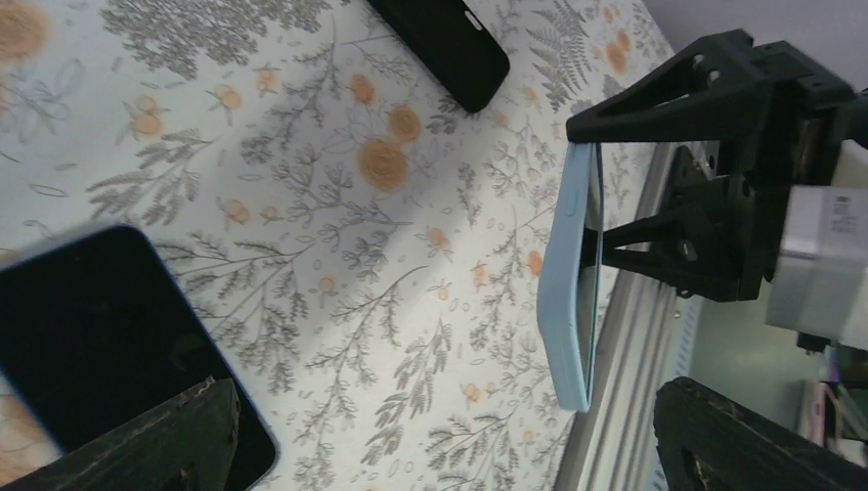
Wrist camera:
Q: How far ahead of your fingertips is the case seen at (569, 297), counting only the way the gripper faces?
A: about 5.8 cm
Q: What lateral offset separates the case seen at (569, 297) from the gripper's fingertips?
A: 4.3 cm to the right
